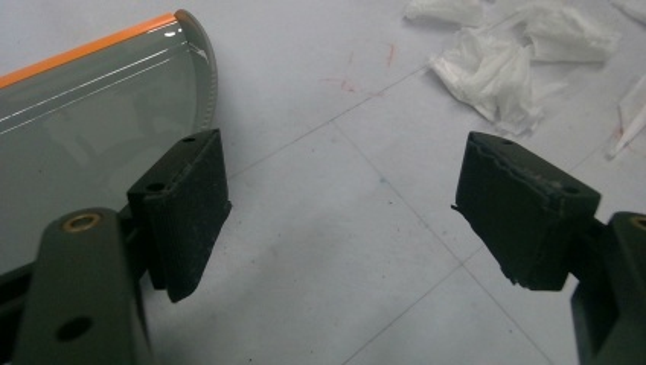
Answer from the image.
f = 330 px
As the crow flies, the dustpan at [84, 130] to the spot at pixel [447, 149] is 0.185 meters.
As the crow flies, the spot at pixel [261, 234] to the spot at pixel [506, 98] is 0.138 meters.
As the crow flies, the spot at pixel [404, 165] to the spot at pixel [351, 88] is 0.055 meters.
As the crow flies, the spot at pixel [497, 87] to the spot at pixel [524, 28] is 0.064 meters.
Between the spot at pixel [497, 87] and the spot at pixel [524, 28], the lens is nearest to the spot at pixel [497, 87].
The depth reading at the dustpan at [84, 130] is 0.168 meters.
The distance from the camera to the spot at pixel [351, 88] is 0.183 meters.
